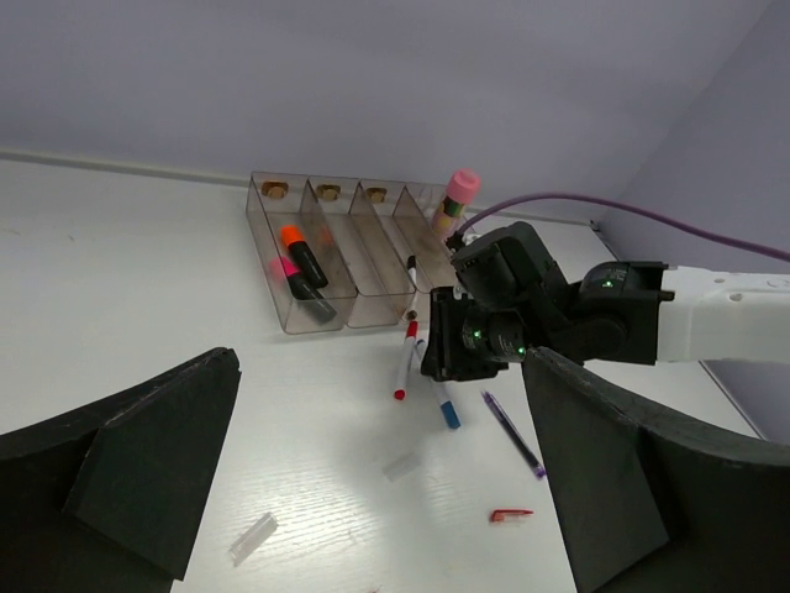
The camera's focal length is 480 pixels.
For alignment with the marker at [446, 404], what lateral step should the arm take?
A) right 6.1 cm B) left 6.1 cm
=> A
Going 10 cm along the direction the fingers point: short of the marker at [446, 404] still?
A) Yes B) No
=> A
